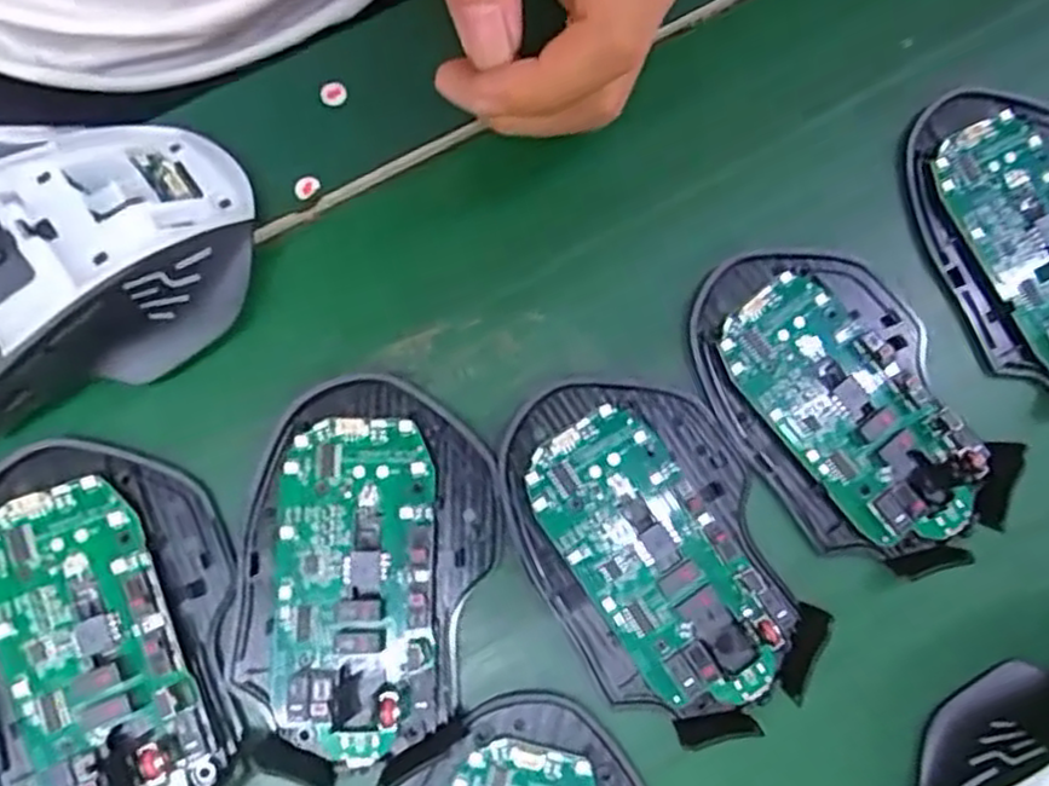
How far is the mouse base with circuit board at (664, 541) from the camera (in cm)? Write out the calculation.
Edges: (540, 392), (759, 735)
Actual span: about 12.6 cm
Span in the image = sqrt((759 - 540)^2 + (735 - 392)^2) = 407 px
Focal length: about 810 px
Depth = focal length * actual span / span in the image = 810 * 12.6 / 407 = 25.1 cm
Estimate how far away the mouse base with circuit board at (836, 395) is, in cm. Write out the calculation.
Edges: (724, 263), (973, 561)
Actual span: about 12.6 cm
Span in the image = sqrt((973 - 724)^2 + (561 - 263)^2) = 388 px
Depth = focal length * actual span / span in the image = 810 * 12.6 / 388 = 26.3 cm
